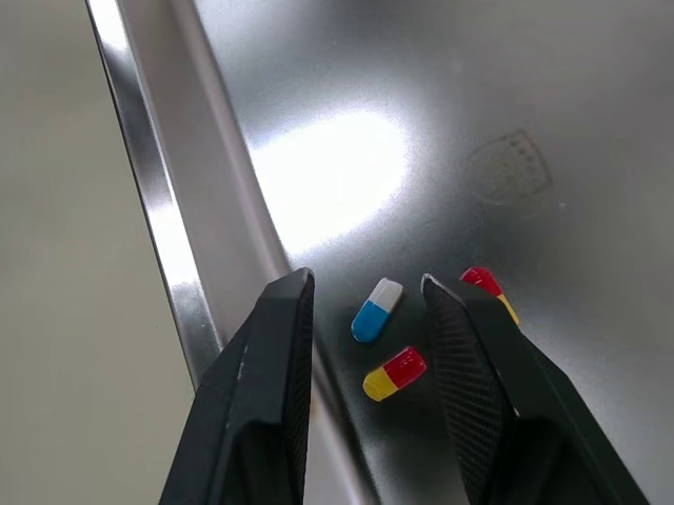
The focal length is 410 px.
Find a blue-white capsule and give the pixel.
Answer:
[376, 309]

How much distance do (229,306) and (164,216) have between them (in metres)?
0.032

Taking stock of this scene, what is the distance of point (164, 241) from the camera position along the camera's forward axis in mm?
113

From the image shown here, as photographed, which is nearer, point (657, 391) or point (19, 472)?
point (657, 391)

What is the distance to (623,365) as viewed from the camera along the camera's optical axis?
0.362ft

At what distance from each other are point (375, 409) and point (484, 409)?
58mm

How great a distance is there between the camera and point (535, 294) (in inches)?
4.62

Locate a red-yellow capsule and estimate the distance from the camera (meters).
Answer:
(396, 374), 0.115 meters

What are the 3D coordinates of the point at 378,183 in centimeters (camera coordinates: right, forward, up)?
(1.3, 12.9, 2.3)

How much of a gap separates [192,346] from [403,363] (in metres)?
0.057

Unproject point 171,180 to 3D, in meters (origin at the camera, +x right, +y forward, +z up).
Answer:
(-0.047, 0.118, 0.022)

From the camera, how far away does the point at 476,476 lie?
0.070 metres

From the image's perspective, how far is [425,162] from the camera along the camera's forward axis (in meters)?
0.129

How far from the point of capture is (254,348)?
0.216ft

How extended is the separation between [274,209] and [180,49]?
7.0 centimetres

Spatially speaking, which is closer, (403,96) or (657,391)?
(657,391)

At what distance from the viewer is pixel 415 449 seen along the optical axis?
0.376ft

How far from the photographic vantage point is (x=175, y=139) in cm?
12.7

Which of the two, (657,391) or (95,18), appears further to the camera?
(95,18)
